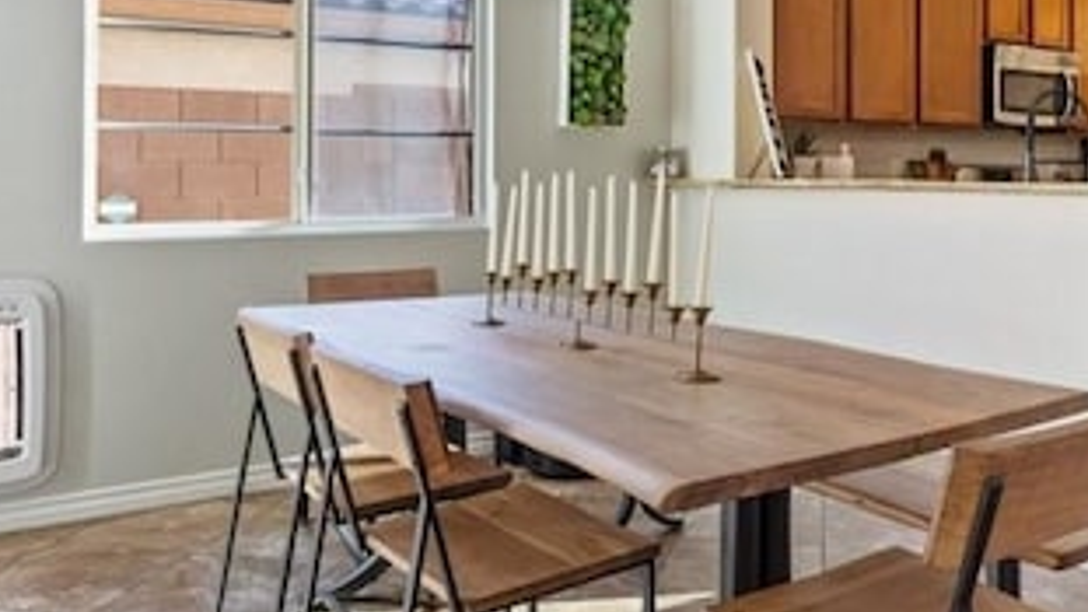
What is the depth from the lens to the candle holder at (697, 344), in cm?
205.7
